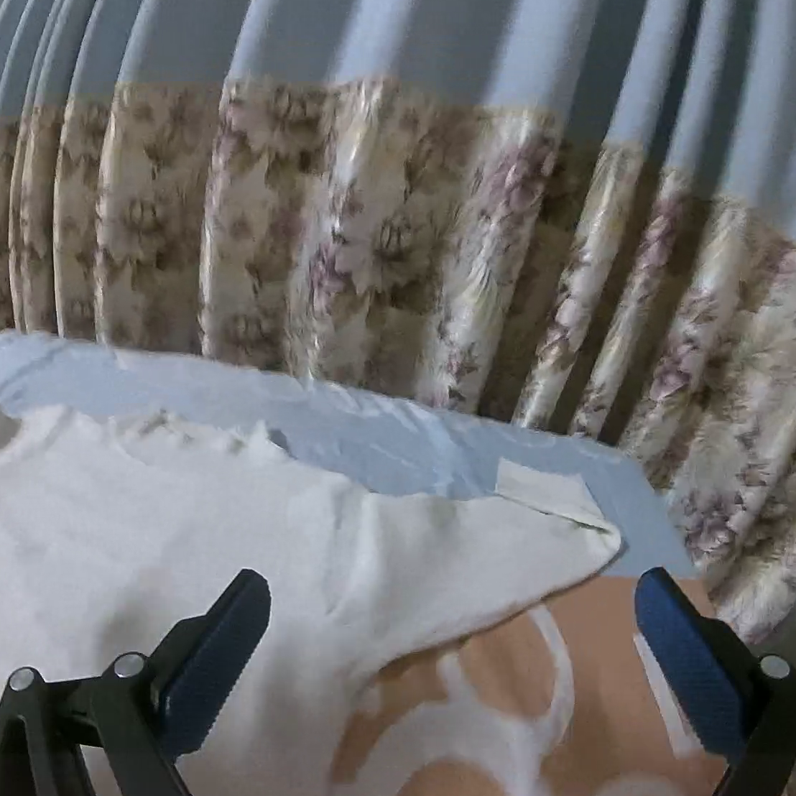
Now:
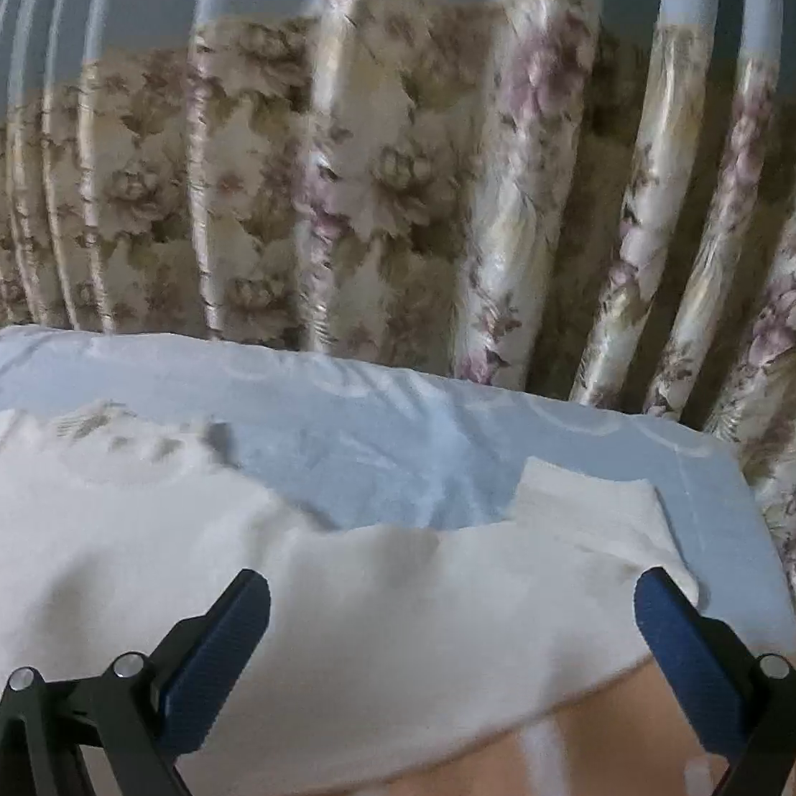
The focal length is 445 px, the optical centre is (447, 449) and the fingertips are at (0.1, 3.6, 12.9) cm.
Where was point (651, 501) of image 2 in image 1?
[584, 487]
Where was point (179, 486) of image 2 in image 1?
[256, 473]
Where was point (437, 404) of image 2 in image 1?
[431, 424]
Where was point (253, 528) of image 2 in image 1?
[334, 499]
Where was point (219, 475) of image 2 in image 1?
[292, 465]
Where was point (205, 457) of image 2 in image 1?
[277, 452]
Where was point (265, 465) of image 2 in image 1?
[317, 461]
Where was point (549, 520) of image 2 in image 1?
[522, 495]
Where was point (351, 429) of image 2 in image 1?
[374, 438]
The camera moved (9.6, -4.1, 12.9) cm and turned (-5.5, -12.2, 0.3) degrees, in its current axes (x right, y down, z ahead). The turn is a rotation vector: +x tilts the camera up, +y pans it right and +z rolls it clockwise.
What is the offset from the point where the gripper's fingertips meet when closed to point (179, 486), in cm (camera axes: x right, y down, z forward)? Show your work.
Same point in image 1: (256, 473)
Lens distortion: too large to triangulate
Estimated depth: about 25.7 cm
Right of the camera: about -17.8 cm
Down from the camera: about 2.5 cm
From the fingertips = (right, down, depth) - fingertips = (-17.8, 2.5, 25.7) - (0.1, 3.6, 12.9) = (-17.9, -1.1, 12.8) cm
If I closed now, would that point be between the fingertips? no
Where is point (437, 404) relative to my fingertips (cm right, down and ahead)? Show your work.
Same point in image 1: (431, 424)
Lens distortion: small
With the camera's turn undone = (431, 424) rotated by (5.5, 12.2, -0.3) degrees = (527, 380)
Parallax in x = 527 - 437 = 90 px
Pixels from centre = 527 - 447 = 80 px
Depth = (focal length * move right - pixels from centre * move ahead) / parallax = (445 * 9.6 - 80 * 12.9) / 90 = (4272 - 1032) / 90 = 3240 / 90 = 36.0 cm
Right of the camera = (x - centre x) * depth / focal length = (437 - 447) * 36.0 / 445 = -0.8 cm
Down from the camera = (y - centre y) * depth / focal length = (404 - 449) * 36.0 / 445 = -3.6 cm
From the fingertips = (right, down, depth) - fingertips = (-0.8, -3.6, 36.0) - (0.1, 3.6, 12.9) = (-0.9, -7.2, 23.1) cm
If I closed now, would that point be between the fingertips? no
